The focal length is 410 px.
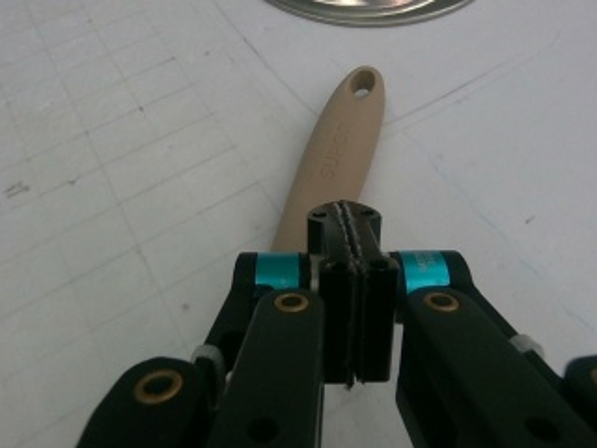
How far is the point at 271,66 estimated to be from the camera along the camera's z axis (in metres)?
0.176

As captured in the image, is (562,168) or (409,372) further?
(562,168)

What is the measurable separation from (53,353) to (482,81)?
18.7 centimetres

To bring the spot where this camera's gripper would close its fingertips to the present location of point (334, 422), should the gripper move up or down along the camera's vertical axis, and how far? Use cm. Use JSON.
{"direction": "down", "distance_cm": 4.9}

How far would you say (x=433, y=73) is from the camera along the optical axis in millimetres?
171

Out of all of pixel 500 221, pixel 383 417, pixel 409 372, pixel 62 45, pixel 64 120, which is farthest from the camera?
pixel 62 45

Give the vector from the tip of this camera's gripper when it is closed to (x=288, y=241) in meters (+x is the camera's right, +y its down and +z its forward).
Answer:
(-0.012, -0.001, 0.001)

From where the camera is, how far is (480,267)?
0.132m

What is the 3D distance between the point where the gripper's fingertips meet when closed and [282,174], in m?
0.048

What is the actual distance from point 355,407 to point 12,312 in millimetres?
112

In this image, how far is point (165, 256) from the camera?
0.449 feet

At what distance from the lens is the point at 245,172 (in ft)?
0.497

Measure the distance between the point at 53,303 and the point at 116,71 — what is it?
104 mm

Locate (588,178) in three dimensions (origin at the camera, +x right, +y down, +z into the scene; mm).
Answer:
(105, -17, 146)

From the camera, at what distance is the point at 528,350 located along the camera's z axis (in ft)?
0.199

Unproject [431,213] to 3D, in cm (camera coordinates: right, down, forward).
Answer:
(4.6, -0.4, 14.1)

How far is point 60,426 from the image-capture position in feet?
0.375

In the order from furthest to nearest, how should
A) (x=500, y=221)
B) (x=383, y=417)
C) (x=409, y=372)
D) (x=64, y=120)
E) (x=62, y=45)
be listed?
(x=62, y=45) > (x=64, y=120) > (x=500, y=221) > (x=383, y=417) > (x=409, y=372)

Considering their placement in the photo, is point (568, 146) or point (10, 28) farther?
point (10, 28)

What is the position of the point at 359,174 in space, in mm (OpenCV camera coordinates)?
(20, -16, 131)

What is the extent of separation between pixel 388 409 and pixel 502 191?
0.280ft

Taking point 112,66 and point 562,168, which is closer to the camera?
point 562,168

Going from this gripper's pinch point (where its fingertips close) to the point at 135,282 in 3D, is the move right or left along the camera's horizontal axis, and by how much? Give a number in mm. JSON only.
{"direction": "left", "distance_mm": 62}

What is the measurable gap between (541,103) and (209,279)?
0.146 metres

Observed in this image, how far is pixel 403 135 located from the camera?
0.515 feet

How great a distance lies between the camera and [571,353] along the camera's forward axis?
119mm

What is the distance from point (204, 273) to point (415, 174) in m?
0.083
